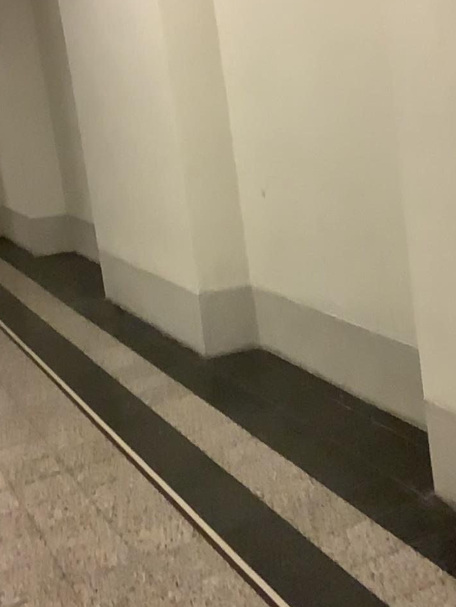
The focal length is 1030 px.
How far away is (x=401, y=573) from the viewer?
2.72 meters

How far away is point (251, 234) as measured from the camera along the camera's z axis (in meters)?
4.63

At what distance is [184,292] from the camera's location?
4.81 m

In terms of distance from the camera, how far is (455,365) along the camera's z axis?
2891 millimetres

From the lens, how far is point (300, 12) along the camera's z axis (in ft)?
12.4

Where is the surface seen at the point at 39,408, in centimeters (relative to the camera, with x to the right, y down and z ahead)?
(-79, 44, 441)

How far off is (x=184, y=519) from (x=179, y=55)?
2195mm

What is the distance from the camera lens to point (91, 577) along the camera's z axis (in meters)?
2.94

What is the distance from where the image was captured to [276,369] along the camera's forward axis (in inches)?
178

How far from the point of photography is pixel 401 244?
342 centimetres

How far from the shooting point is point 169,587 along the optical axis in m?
2.83

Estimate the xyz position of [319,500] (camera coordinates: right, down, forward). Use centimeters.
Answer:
(28, 60, 320)

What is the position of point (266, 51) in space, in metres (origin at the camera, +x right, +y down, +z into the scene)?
(0.16, -1.02, 4.10)
